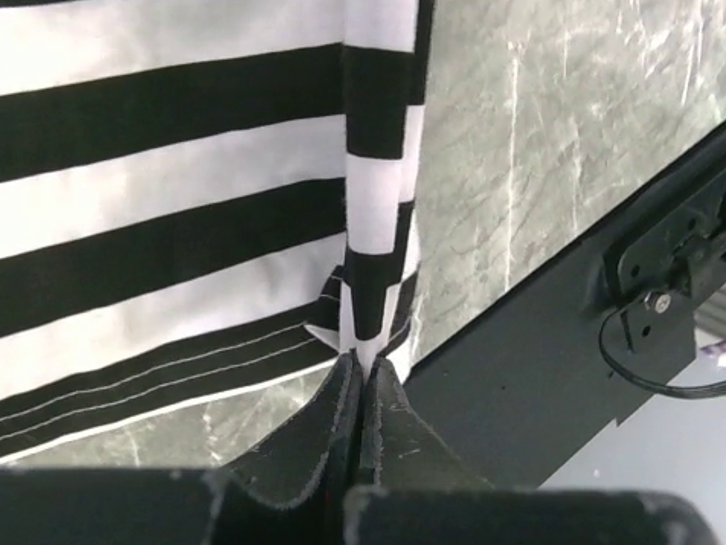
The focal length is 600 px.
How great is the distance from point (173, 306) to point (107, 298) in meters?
0.02

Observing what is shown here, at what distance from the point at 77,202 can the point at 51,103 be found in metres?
0.02

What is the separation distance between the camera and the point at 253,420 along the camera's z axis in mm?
214

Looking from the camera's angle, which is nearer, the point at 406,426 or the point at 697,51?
the point at 406,426

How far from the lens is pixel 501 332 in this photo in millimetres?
256

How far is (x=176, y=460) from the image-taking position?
0.670 ft

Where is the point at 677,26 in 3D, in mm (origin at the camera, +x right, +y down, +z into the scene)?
(132, -103, 245)

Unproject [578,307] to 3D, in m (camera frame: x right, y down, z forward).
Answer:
(0.101, 0.016, 0.274)

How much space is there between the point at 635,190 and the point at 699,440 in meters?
0.21

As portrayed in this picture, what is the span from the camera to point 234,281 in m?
0.18

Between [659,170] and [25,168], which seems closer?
[25,168]

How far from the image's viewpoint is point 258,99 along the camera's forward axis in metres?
0.17

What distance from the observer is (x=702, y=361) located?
0.35 m

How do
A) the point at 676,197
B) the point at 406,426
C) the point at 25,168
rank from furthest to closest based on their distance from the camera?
the point at 676,197 > the point at 25,168 > the point at 406,426

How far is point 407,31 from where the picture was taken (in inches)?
4.45

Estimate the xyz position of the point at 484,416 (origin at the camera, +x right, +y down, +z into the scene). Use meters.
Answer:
(0.055, 0.066, 0.268)

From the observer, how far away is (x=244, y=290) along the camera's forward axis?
182 mm

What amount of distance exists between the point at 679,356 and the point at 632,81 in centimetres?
16.4

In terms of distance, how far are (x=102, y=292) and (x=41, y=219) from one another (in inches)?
0.98

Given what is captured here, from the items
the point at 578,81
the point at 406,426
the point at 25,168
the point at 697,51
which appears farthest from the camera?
the point at 697,51

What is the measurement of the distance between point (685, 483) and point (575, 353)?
196mm

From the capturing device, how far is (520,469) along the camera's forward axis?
29.3 cm
